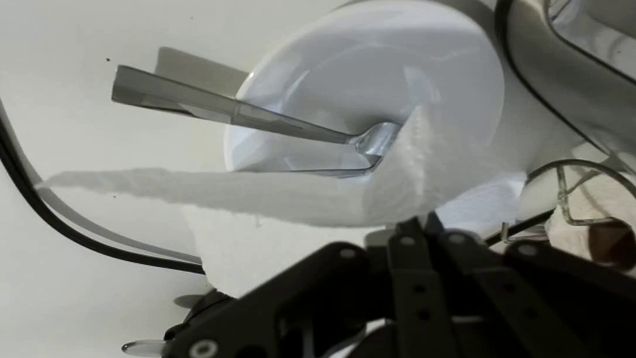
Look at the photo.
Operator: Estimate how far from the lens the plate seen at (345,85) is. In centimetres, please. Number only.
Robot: 23.4
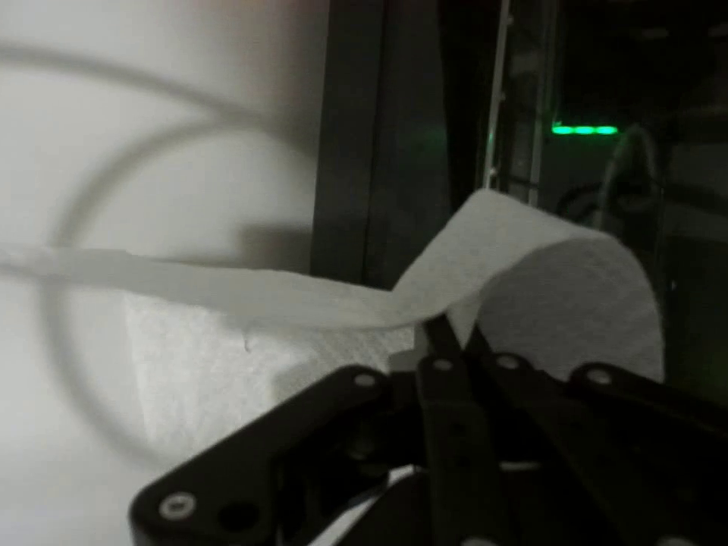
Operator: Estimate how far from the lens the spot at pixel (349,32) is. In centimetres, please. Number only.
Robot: 22.4
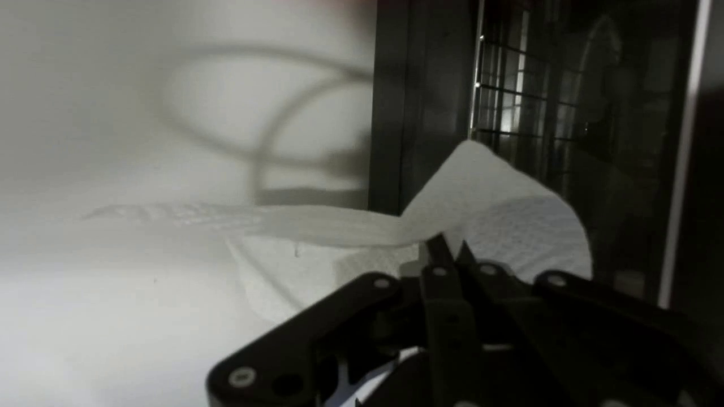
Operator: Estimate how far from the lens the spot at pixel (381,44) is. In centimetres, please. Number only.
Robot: 27.4
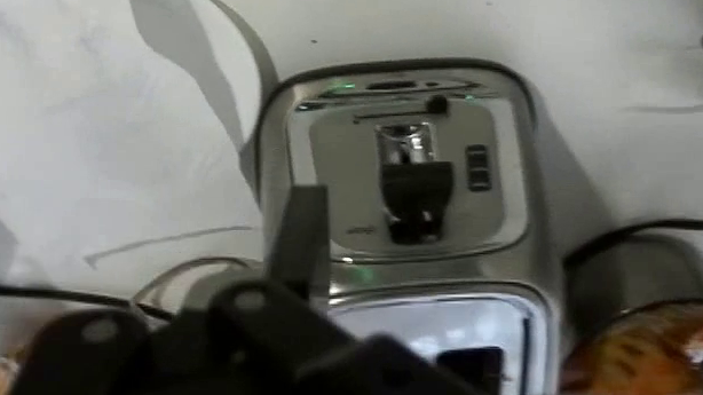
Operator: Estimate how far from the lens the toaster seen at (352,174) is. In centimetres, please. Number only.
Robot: 47.0
